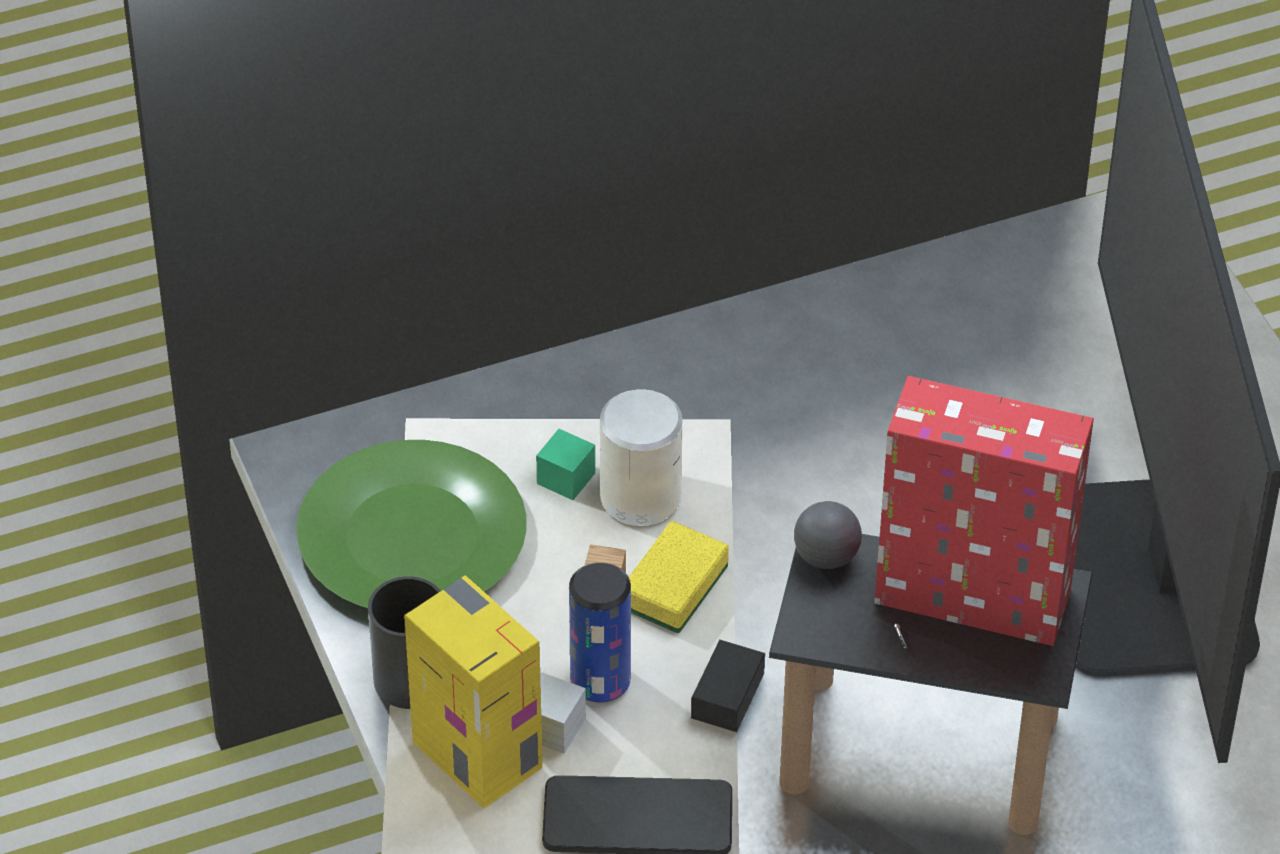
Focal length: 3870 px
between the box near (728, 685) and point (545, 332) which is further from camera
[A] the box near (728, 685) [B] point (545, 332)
[B] point (545, 332)
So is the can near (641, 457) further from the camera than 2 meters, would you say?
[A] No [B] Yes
[B] Yes
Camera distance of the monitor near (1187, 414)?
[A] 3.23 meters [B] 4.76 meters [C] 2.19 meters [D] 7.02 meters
[A] 3.23 meters
